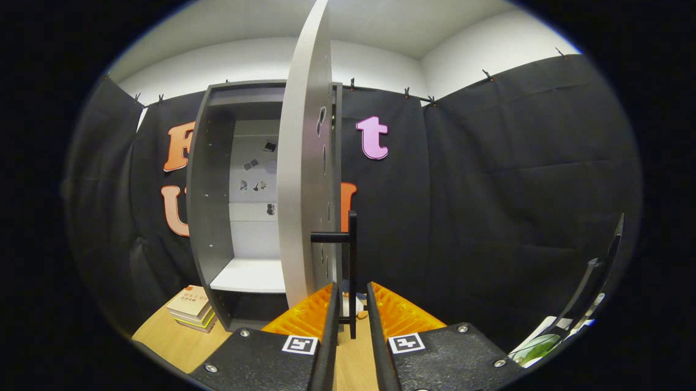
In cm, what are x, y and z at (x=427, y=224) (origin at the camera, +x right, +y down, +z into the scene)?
(44.9, 18.8, 106.0)

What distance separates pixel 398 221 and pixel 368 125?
1.935 ft

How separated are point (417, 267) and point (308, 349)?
1.134 metres

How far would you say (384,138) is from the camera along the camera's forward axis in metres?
1.012

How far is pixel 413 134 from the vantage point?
106.7 centimetres

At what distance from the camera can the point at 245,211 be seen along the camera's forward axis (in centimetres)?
65.3

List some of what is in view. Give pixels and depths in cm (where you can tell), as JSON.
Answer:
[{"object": "white shelf", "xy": [248, 276], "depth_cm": 48.1}, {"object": "black bar handle", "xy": [352, 261]}, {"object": "grey shoe cabinet", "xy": [205, 205], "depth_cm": 44.0}]

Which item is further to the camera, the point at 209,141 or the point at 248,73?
the point at 248,73

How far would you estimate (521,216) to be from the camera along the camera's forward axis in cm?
61.0

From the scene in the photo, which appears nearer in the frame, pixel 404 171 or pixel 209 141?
pixel 209 141

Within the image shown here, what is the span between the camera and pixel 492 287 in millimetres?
680

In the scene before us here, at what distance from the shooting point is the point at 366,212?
96.4 cm

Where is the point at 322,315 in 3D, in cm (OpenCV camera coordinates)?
(-1.5, 7.8, 9.4)

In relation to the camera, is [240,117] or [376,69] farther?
[376,69]

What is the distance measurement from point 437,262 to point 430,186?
511 millimetres

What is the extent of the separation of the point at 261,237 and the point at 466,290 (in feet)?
3.408

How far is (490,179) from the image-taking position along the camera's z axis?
2.498 ft

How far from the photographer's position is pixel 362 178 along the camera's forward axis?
3.178 ft
